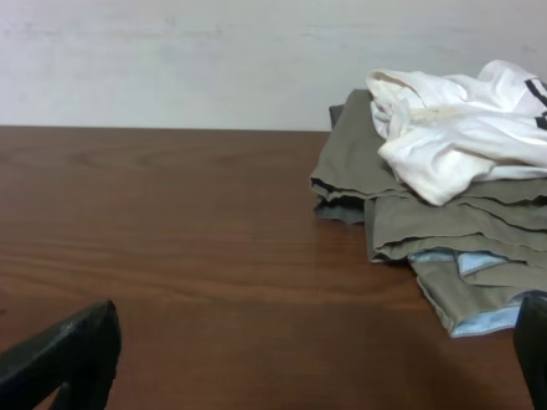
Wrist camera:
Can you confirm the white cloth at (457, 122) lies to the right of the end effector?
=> yes
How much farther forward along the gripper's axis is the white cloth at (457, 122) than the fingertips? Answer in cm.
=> 29.0 cm
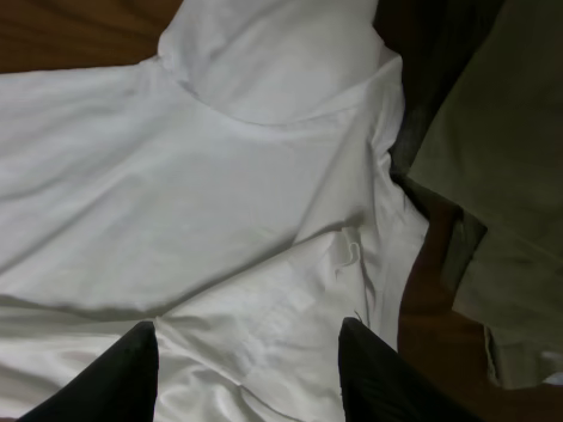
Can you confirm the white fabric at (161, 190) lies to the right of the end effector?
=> no
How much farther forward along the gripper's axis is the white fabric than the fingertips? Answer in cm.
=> 23.2 cm
